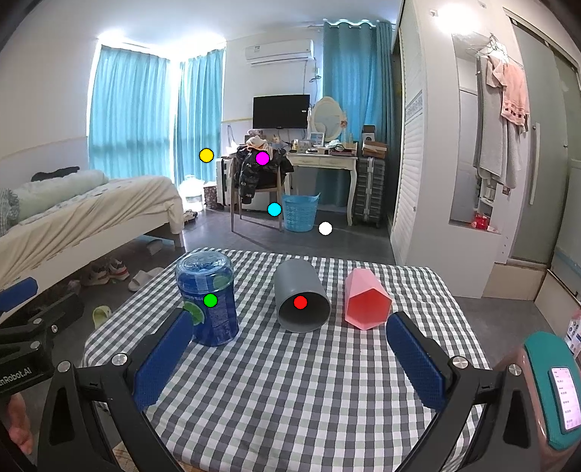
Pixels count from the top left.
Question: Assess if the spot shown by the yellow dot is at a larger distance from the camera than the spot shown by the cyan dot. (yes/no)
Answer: Yes.

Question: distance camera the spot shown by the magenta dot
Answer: 1.75 meters from the camera.

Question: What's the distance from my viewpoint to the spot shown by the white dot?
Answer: Maybe 2.27 meters.

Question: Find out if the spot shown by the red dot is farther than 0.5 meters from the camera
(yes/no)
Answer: No.

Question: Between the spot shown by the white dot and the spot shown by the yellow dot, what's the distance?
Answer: Around 2.24 meters.

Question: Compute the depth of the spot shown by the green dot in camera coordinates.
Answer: Close to 0.24 meters.

